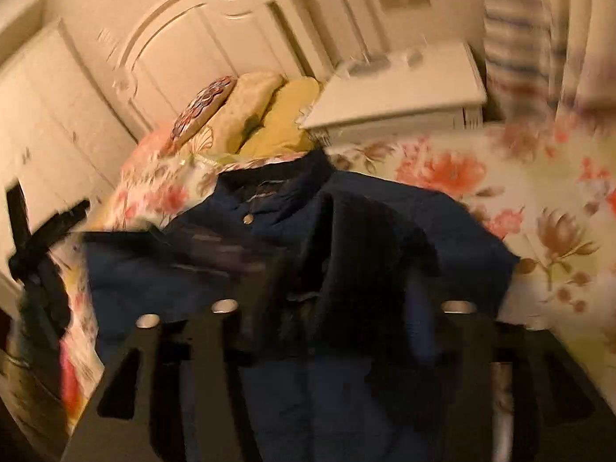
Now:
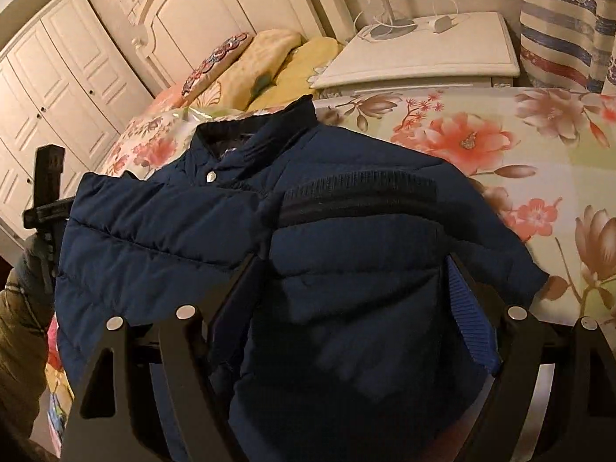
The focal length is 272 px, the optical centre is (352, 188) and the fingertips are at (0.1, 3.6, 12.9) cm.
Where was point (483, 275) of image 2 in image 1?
[472, 266]
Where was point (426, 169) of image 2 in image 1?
[427, 200]
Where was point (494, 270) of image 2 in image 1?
[483, 259]
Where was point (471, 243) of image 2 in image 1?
[462, 247]
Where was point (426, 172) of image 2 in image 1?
[427, 202]
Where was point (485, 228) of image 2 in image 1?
[473, 234]
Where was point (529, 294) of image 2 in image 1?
[508, 271]
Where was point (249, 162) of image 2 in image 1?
[286, 205]
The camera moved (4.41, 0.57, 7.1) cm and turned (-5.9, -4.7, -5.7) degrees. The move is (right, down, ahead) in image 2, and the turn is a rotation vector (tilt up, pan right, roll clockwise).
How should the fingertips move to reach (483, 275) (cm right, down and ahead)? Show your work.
Match in image 1: (472, 266)
Lens distortion: too large to triangulate
Depth ≈ 11.7 cm
Right of the camera ≈ 6.4 cm
Down from the camera ≈ 4.3 cm
From the fingertips = (right, down, depth) - fingertips = (6.4, 4.3, 11.7) - (0.1, 3.6, 12.9) = (6.3, 0.7, -1.2) cm
Between the fingers? no
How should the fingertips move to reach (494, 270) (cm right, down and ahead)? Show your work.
Match in image 1: (483, 259)
Lens distortion: too large to triangulate
Depth ≈ 11.8 cm
Right of the camera ≈ 7.1 cm
Down from the camera ≈ 4.1 cm
From the fingertips = (right, down, depth) - fingertips = (7.1, 4.1, 11.8) - (0.1, 3.6, 12.9) = (7.0, 0.5, -1.1) cm
Between the fingers? no
